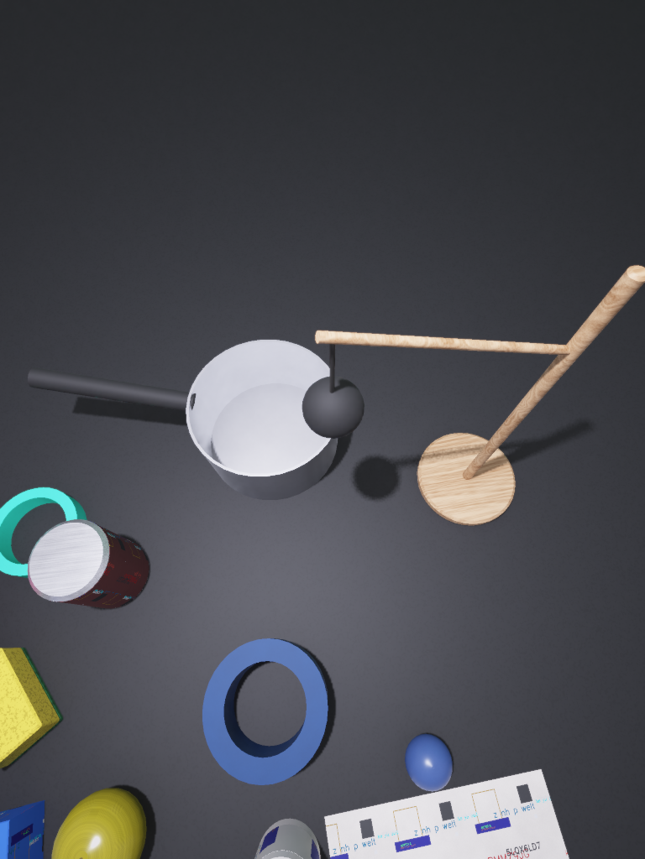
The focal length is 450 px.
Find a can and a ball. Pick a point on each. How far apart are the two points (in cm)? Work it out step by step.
Can: at (87, 566), depth ≈ 40.8 cm
Ball: at (428, 762), depth ≈ 39.9 cm
Difference across the image ≈ 35.1 cm
Depth difference = 40.8 - 39.9 = 0.9 cm
Straight-line distance = sqrt(difference across the image^2 + depth difference^2) = sqrt(35.1^2 + 0.9^2) = 35.1 cm
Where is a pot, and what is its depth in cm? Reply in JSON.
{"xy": [236, 414], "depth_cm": 59.0}
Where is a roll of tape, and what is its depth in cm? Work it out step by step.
Location: (228, 731)
Edges: (202, 711), (327, 711)
Apparent size = 327 - 202 = 125 px
True size ≈ 11.4 cm
Depth = focal length * true size / apparent size = 450 * 11.4 / 125 = 41.0 cm
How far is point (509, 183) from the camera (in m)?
0.78
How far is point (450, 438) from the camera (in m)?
0.56
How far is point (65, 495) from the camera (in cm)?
52.6
